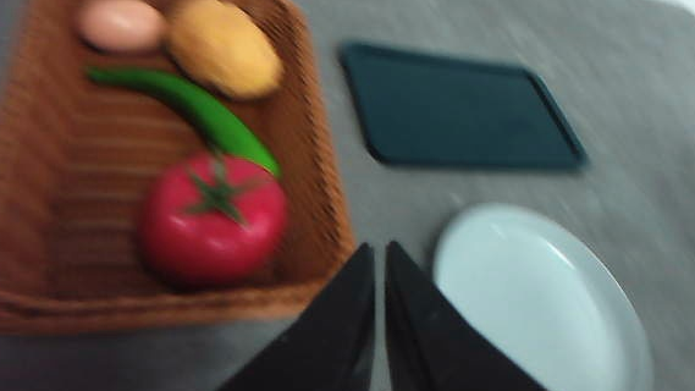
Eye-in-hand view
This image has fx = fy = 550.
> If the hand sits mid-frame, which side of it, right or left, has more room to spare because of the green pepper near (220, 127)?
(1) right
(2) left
1
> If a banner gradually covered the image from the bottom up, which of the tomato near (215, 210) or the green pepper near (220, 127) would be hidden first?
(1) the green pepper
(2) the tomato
2
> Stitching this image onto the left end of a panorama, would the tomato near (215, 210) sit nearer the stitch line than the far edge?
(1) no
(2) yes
1
